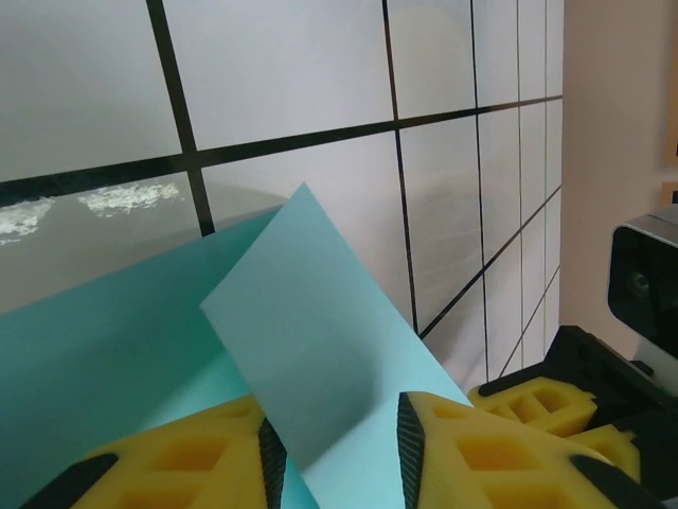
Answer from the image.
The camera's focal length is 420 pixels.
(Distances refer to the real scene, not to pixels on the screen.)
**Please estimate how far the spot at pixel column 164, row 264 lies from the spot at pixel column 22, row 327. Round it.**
1in

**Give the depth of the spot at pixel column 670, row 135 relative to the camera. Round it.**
19in

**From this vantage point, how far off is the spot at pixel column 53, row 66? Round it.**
3in

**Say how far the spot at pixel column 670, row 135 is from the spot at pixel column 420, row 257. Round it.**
19in

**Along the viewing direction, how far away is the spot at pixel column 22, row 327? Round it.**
3in

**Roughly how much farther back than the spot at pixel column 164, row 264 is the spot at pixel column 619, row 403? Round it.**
2in

